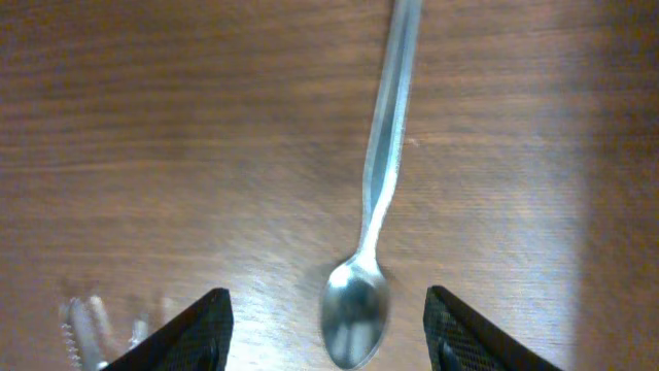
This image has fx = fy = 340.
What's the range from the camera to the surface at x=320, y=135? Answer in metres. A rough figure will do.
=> Its depth is about 0.12 metres.
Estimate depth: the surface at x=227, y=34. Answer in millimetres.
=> Around 119 millimetres.
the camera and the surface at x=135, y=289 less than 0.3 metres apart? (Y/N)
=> Y.
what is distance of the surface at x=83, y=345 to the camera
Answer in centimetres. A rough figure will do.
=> It's 19 centimetres away.
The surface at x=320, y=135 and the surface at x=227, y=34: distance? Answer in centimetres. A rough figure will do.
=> Close to 5 centimetres.
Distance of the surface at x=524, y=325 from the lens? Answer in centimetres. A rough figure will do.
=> It's about 13 centimetres away.
